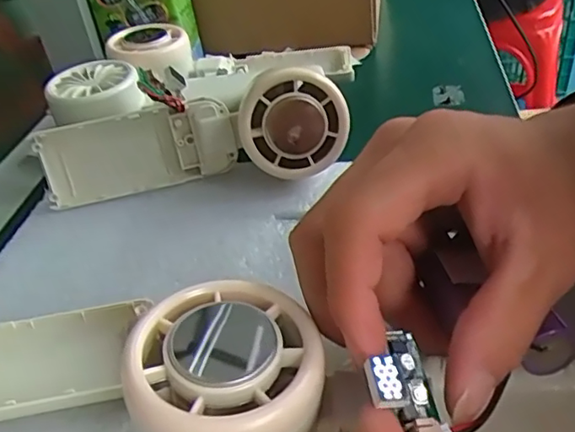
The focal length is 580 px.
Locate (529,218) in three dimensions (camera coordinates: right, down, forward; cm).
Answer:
(6.9, 0.1, 16.4)

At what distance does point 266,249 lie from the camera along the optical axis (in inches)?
10.77

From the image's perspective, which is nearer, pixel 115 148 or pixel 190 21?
pixel 115 148

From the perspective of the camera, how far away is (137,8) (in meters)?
0.424

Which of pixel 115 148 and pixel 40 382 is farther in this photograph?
pixel 115 148

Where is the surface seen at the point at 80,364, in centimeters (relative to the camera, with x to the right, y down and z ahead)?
(-8.1, 5.8, 22.6)

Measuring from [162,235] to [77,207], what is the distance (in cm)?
6.3

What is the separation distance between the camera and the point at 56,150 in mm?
308

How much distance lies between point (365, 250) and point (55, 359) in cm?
14.3

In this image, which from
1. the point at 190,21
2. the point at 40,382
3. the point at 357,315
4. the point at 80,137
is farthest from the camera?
the point at 190,21

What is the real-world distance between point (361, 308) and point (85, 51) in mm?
387

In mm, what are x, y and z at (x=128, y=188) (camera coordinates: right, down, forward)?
(-88, -15, 318)

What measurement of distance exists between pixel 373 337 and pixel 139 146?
202 mm

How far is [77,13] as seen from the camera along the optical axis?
426mm

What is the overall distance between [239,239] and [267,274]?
0.027 metres

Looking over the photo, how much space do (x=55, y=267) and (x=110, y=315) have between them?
0.201 ft

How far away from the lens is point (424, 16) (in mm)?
904

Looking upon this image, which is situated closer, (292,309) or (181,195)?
(292,309)

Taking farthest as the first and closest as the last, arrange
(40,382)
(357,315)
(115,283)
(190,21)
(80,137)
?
(190,21)
(80,137)
(115,283)
(40,382)
(357,315)

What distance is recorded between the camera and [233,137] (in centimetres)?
30.9

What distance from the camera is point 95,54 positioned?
45.4 cm

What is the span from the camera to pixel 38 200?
0.327 meters

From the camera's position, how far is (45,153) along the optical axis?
1.009 ft
